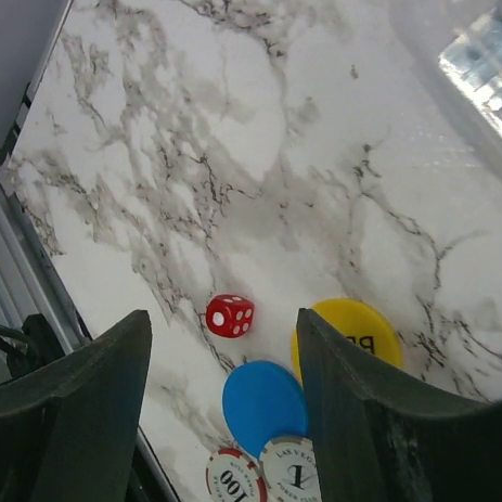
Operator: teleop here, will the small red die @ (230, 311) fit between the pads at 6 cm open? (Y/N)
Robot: Y
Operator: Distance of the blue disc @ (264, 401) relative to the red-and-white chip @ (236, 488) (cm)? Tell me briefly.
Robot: The straight-line distance between the red-and-white chip @ (236, 488) and the blue disc @ (264, 401) is 5.8 cm.
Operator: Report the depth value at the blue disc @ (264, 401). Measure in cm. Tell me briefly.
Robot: Along the camera's viewing axis, the blue disc @ (264, 401) is 20.9 cm out.
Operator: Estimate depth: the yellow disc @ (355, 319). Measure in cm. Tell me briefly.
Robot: Seen from the camera, the yellow disc @ (355, 319) lies at a depth of 18.0 cm.
